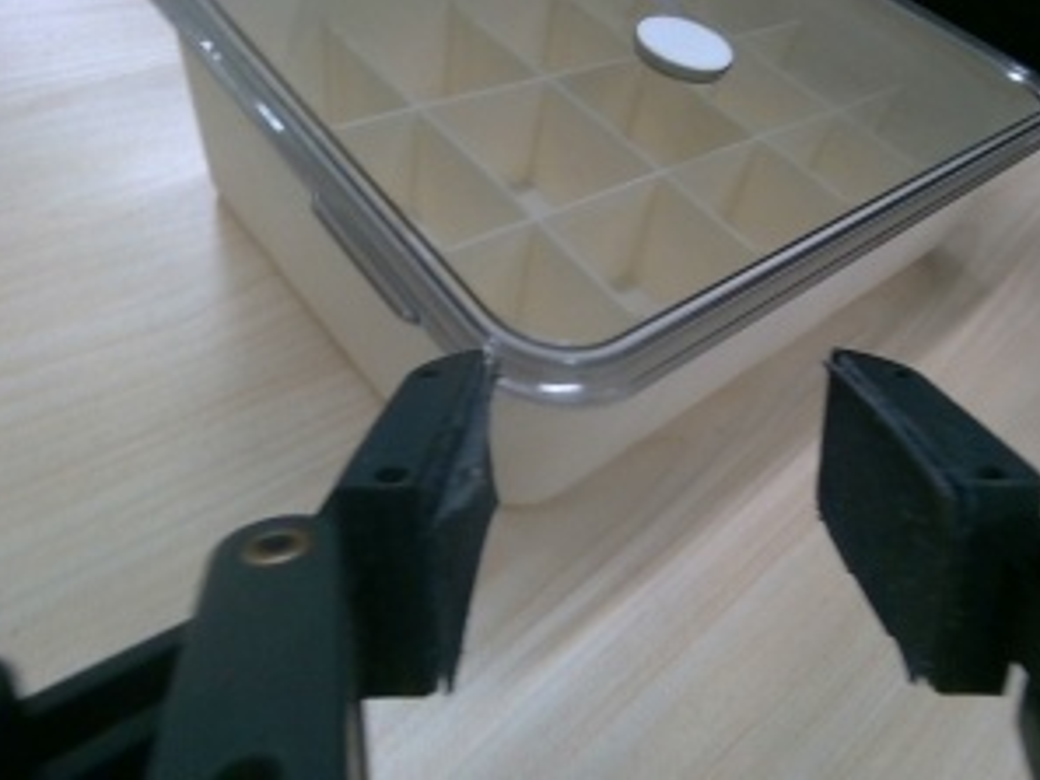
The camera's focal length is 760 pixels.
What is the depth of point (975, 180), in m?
0.255
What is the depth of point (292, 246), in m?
0.234
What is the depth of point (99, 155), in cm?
27.6
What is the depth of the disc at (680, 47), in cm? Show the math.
Actual size: about 3.6 cm
Edge pixels: (635, 25), (726, 70)
Apparent size = sqrt((726 - 635)^2 + (70 - 25)^2) = 102 px
Depth = focal length * actual size / apparent size = 760 * 3.6 / 102 = 26.8 cm
